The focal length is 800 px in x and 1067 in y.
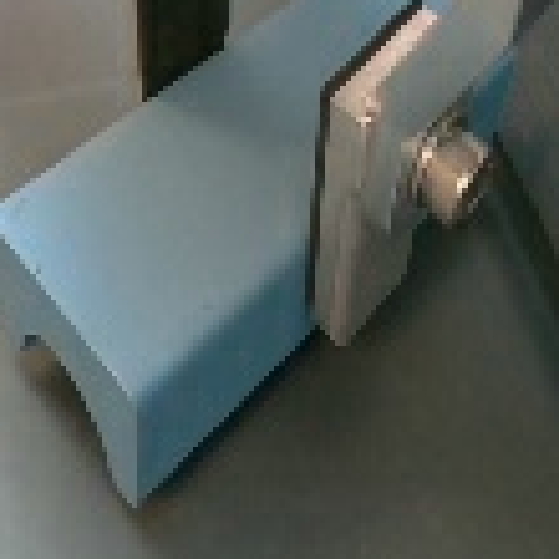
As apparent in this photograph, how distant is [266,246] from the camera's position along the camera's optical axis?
0.14m

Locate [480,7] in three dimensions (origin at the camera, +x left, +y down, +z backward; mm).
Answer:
(-28, -28, -115)

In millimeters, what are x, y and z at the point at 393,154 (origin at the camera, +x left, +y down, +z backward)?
(-16, -13, -117)

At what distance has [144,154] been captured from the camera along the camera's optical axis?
14.4cm

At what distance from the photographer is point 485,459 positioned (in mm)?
147

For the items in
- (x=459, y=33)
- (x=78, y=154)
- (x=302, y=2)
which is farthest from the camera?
(x=302, y=2)

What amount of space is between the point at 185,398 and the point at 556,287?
0.276 ft

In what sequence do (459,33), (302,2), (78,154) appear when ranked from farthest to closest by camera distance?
1. (302,2)
2. (78,154)
3. (459,33)

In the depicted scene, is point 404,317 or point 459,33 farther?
point 404,317

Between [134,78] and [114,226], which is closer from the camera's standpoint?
[114,226]

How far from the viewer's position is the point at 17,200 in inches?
5.37

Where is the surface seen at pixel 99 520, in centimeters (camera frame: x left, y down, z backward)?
(3.1, 3.1, -13.1)

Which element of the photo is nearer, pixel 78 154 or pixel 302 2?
pixel 78 154

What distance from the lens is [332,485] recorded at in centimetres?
14.1

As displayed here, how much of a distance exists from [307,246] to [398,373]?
3.1cm

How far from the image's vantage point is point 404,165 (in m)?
0.12

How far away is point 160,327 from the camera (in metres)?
0.12

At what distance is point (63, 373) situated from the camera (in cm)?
14.5

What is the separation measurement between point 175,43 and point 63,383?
0.176 feet

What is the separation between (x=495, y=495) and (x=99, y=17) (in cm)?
12.8

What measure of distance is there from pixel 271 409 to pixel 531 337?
56mm

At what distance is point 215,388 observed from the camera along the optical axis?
0.438 ft

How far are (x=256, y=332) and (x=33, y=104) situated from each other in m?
0.08
